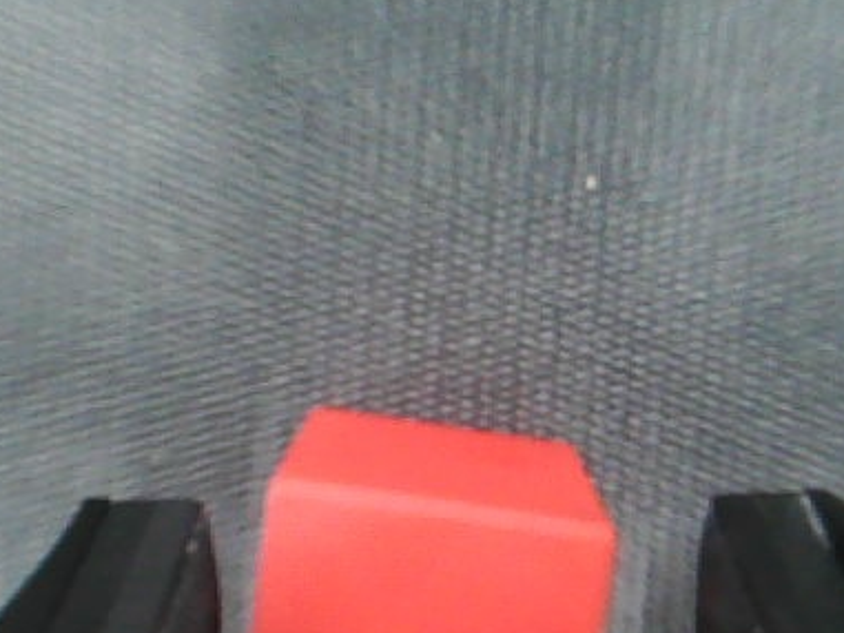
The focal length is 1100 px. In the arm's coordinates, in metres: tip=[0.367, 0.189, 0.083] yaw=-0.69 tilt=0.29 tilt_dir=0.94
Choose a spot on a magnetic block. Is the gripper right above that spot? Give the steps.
Magnetic block: at (437, 558)
Going straight down, the gripper lands at: (445, 543)
Offset right in the image ~ 0.000 m
Offset up in the image ~ 0.005 m
Image right, in the arm's axes = (cos(yaw), sin(yaw)) = (cos(-0.69), sin(-0.69)) = (0.771, -0.637)
Image up, in the arm's axes = (-sin(yaw), cos(yaw)) = (0.637, 0.771)
Move = offset right * image right + offset up * image up = 0.000 * (0.771, -0.637) + 0.005 * (0.637, 0.771) = (0.003, 0.004) m
Target = tip + move = (0.367, 0.189) + (0.003, 0.004) = (0.370, 0.193) m
Distance to move = sqrt(0.003**2 + 0.004**2) = 0.005 m
Lined up (within 0.02 m)? 0.005 < 0.02, so yes
